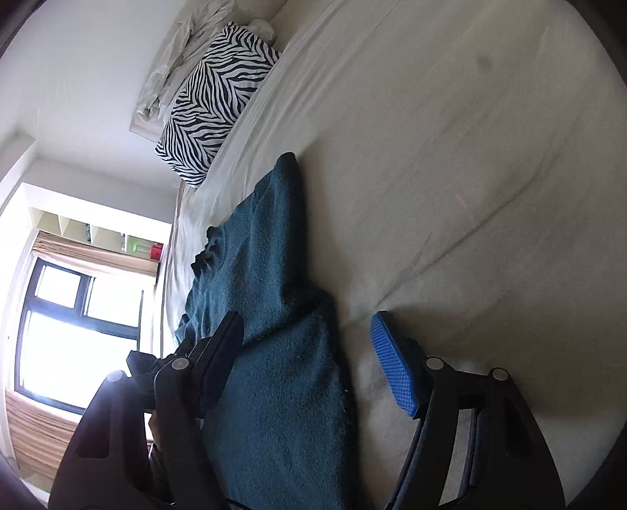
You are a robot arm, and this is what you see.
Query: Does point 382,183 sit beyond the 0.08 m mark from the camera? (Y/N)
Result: Y
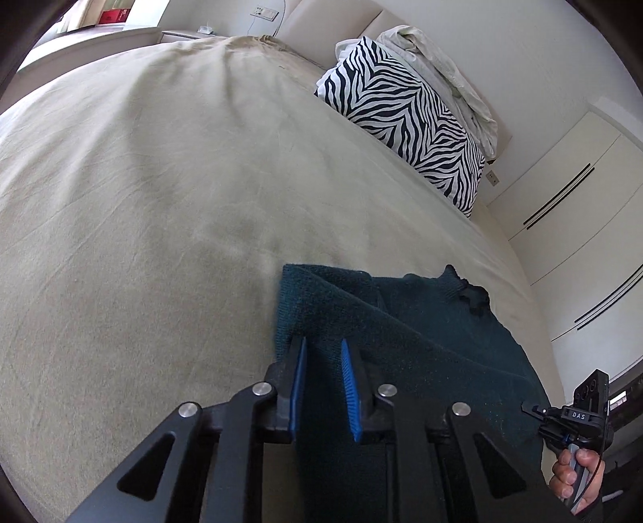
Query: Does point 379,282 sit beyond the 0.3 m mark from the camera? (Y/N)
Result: N
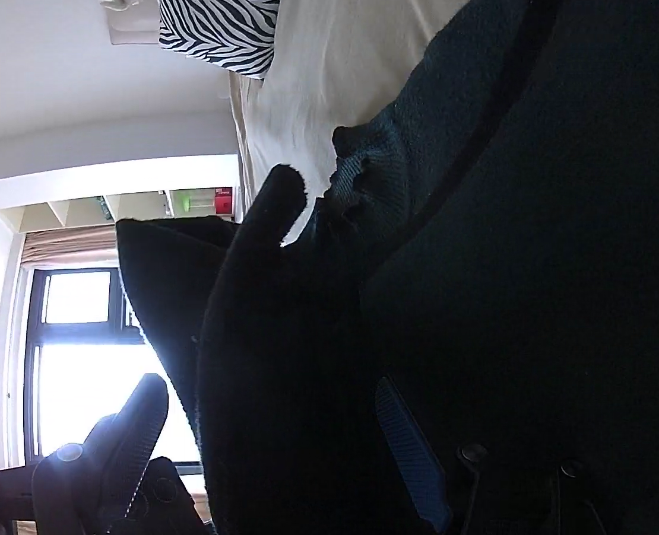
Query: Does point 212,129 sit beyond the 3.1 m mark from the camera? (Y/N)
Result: N
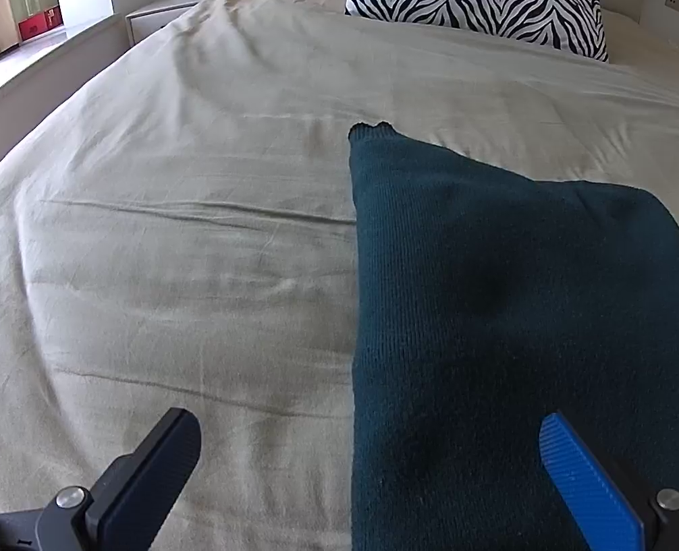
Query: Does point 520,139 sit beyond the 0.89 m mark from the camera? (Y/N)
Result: N
